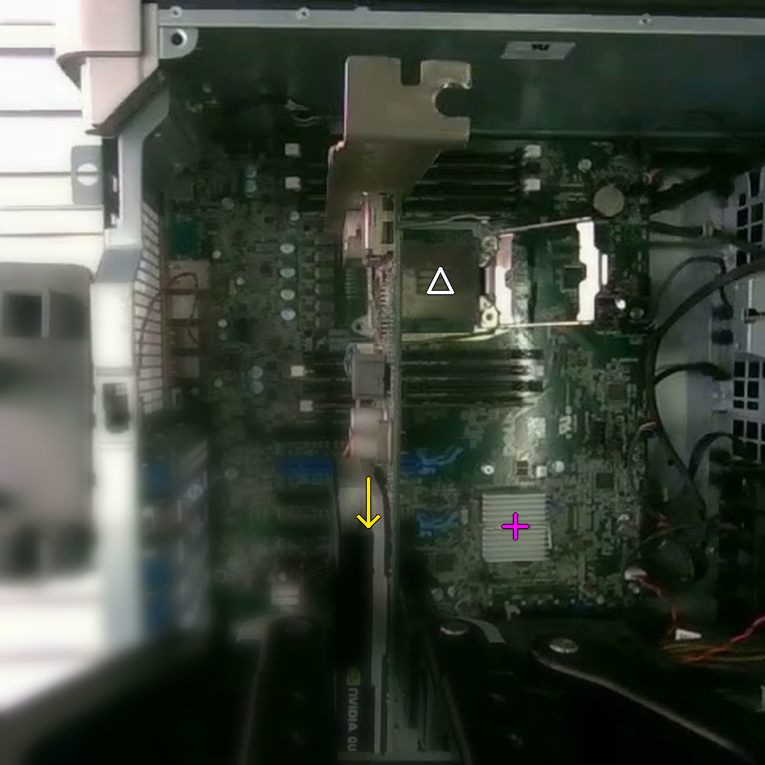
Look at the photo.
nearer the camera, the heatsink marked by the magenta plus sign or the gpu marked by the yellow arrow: gpu
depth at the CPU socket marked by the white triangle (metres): 0.399
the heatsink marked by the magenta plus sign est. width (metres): 0.043
